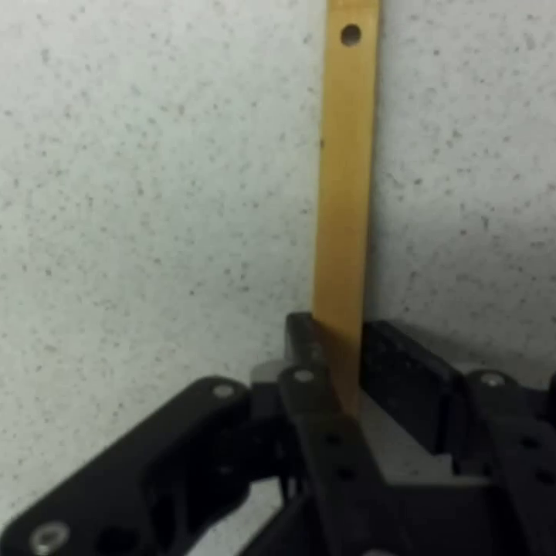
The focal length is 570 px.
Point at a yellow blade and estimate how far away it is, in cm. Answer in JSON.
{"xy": [347, 74], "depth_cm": 14.5}
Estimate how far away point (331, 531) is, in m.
0.07
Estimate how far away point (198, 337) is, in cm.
17.5
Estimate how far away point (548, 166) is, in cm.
15.1
